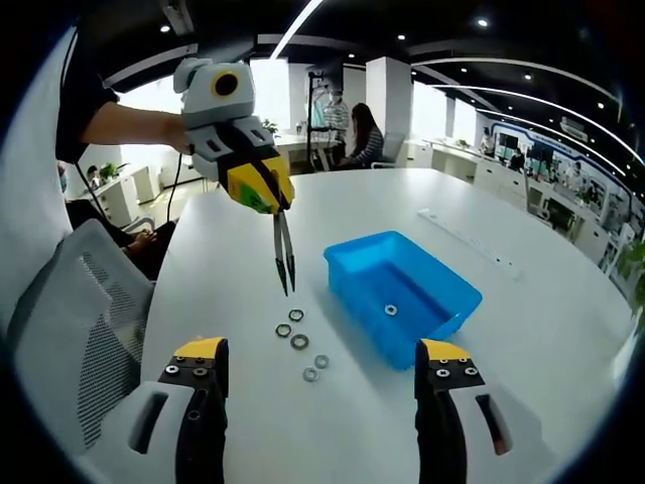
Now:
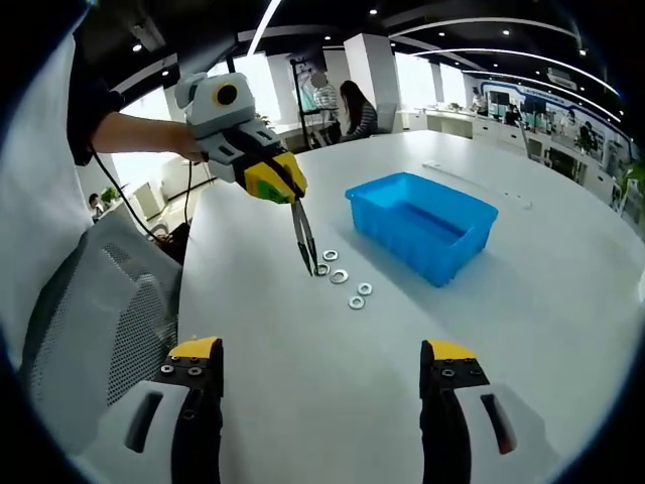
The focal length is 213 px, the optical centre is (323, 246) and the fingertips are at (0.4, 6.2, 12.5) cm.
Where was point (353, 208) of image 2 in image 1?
[330, 267]
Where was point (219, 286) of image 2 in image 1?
[186, 318]
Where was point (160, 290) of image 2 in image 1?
[131, 310]
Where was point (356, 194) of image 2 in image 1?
[335, 254]
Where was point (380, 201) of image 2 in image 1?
[360, 262]
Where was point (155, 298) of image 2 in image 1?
[125, 318]
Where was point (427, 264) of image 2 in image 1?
[392, 347]
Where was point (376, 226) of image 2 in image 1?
[349, 294]
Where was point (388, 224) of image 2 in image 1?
[361, 295]
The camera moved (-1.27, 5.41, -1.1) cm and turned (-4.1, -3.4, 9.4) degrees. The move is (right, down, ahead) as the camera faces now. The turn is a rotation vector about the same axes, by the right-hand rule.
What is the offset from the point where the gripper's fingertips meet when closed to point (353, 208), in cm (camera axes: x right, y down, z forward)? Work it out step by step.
Same point in image 1: (330, 267)
Lens distortion: small
Corrected for the turn = (330, 267) rotated by (4.1, 3.4, -9.4) degrees = (345, 249)
Parallax in y = 249 - 208 = 41 px
Pixels from centre = 249 - 246 = 3 px
Depth = (focal length * move down - pixels from centre * move ahead) / parallax = (213 * 5.41 - 3 * (-1.1)) / 41 = (1152.33 - (-3.3)) / 41 = 1155.63 / 41 = 28.2 cm
Right of the camera = (x - centre x) * depth / focal length = (353 - 323) * 28.2 / 213 = 4.0 cm
Down from the camera = (y - centre y) * depth / focal length = (208 - 246) * 28.2 / 213 = -5.0 cm
From the fingertips = (right, down, depth) - fingertips = (4.0, -5.0, 28.2) - (0.4, 6.2, 12.5) = (3.6, -11.2, 15.7) cm
Between the fingers? no
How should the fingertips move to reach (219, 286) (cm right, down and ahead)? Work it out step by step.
Same point in image 1: (186, 318)
Lens distortion: too large to triangulate
Depth ~ 24.2 cm
Right of the camera ~ -13.2 cm
Down from the camera ~ 5.1 cm
From the fingertips = (right, down, depth) - fingertips = (-13.2, 5.1, 24.2) - (0.4, 6.2, 12.5) = (-13.6, -1.1, 11.7) cm
Between the fingers? no
